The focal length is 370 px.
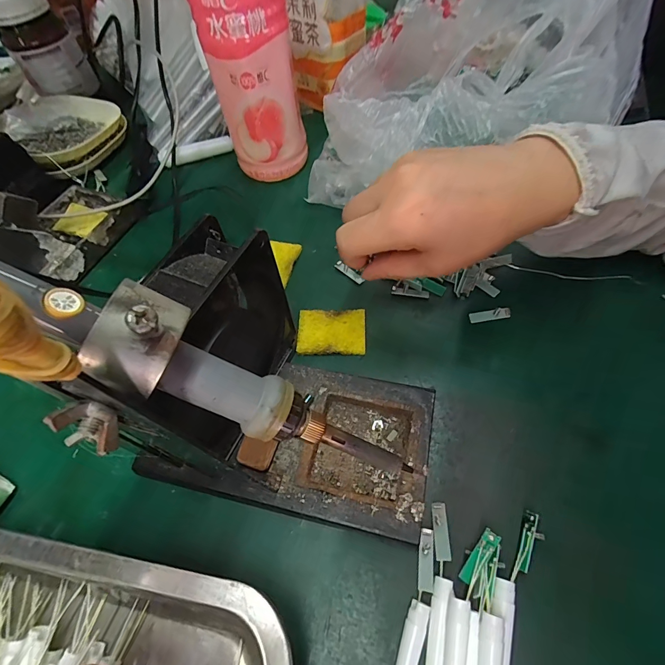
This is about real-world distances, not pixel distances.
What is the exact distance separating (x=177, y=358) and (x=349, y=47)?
1.502 feet

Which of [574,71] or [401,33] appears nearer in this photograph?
[574,71]

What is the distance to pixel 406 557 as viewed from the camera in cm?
22.2

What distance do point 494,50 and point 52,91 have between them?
0.559m

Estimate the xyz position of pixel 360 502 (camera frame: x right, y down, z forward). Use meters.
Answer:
(0.018, 0.109, 0.237)

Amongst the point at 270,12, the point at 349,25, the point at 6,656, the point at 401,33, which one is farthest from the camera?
the point at 349,25

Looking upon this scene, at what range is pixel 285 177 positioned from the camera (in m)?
0.419

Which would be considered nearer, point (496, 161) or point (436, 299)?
point (496, 161)

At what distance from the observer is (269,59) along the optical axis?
32.4cm

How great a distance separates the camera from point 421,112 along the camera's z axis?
285mm

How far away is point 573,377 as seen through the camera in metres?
0.275

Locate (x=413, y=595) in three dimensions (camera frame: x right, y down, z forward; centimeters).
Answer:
(4.7, 15.2, 21.2)

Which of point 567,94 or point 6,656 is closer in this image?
point 6,656

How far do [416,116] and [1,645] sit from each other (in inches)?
16.52

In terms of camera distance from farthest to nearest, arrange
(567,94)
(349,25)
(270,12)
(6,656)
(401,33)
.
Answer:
(349,25), (401,33), (270,12), (567,94), (6,656)

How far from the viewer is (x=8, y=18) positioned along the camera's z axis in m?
0.435

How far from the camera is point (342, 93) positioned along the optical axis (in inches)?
12.56

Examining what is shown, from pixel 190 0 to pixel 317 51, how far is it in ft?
0.571

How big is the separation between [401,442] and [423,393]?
3.9cm

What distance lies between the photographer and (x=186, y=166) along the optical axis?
0.443 meters

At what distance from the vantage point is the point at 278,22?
1.037ft

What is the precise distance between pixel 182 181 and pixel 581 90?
393 millimetres

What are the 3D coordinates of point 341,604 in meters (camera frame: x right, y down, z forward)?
(0.005, 0.159, 0.215)
